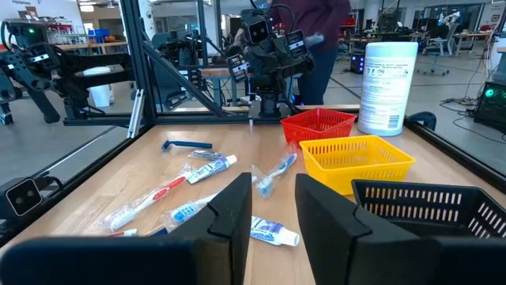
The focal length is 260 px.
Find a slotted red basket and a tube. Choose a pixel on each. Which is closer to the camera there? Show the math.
Slotted red basket: pixel (319, 123), depth: about 67.0 cm
Tube: pixel (269, 232), depth: about 32.1 cm
Comparison: 32.1 < 67.0
Answer: tube
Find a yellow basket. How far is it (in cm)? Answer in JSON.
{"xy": [343, 159], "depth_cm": 47.0}
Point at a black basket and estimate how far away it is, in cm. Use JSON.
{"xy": [432, 209], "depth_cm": 33.5}
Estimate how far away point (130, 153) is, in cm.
58.8
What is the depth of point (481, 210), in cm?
31.1
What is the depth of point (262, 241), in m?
0.325
